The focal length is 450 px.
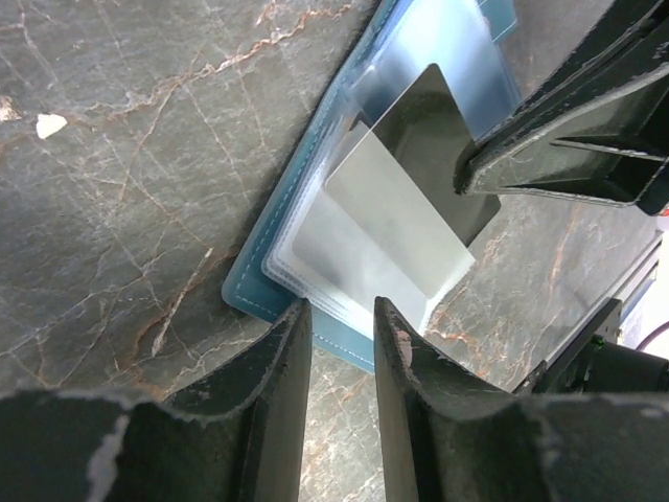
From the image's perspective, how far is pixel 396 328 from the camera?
11.0cm

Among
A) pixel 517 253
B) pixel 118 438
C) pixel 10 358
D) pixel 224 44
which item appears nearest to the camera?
pixel 118 438

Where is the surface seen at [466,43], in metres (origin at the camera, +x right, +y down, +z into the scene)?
(0.052, -0.082, 0.176)

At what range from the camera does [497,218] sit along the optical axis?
24.8 centimetres

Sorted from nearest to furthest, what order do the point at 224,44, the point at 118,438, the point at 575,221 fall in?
the point at 118,438, the point at 224,44, the point at 575,221

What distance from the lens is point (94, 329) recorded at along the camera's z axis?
0.113 meters

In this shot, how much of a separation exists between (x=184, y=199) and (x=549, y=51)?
234 millimetres

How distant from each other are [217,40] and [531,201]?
0.726ft

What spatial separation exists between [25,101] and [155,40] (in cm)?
3.2

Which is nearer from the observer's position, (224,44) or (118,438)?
(118,438)

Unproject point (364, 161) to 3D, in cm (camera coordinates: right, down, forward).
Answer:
(1.0, -2.9, 14.5)

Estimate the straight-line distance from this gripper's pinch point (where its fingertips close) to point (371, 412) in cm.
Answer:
7.5

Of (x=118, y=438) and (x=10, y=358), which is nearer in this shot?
(x=118, y=438)

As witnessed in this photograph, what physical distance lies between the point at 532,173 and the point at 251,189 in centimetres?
11.3

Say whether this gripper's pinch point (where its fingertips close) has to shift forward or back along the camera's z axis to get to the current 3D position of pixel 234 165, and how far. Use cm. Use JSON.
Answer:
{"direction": "back", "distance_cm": 1.9}

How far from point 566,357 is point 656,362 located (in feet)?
0.234

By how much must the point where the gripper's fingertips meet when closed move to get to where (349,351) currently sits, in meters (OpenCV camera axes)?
(0.004, 0.020, 0.026)

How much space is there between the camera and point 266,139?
0.447 feet

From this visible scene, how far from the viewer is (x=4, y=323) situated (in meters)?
0.099

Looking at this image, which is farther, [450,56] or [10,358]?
[450,56]

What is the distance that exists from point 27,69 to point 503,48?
0.665ft

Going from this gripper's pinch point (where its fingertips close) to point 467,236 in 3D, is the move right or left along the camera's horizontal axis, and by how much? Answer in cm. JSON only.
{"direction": "right", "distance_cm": 5.6}

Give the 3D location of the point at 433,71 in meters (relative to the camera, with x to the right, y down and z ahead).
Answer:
(0.032, -0.058, 0.144)

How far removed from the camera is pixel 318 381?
0.567ft

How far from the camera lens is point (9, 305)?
99 mm

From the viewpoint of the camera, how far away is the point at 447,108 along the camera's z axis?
0.154m

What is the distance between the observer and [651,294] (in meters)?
0.607
